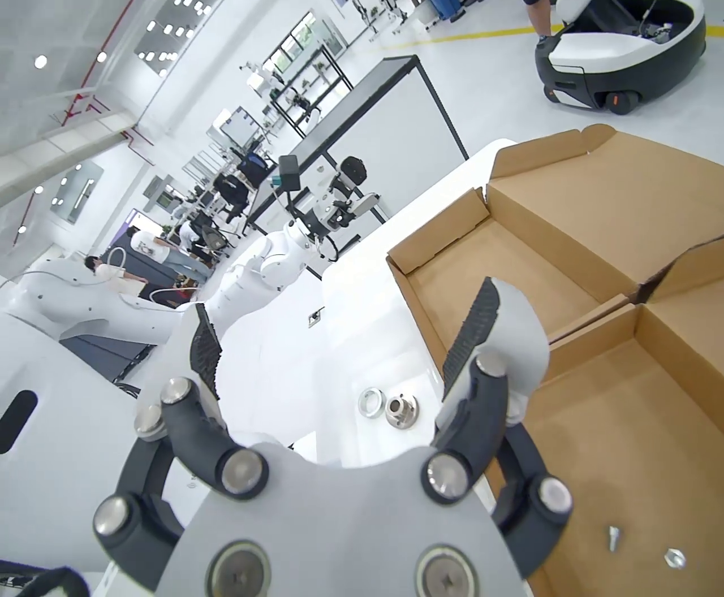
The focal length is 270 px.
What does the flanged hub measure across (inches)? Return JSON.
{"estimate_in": 2.0}
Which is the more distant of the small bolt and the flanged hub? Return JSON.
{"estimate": "flanged hub"}
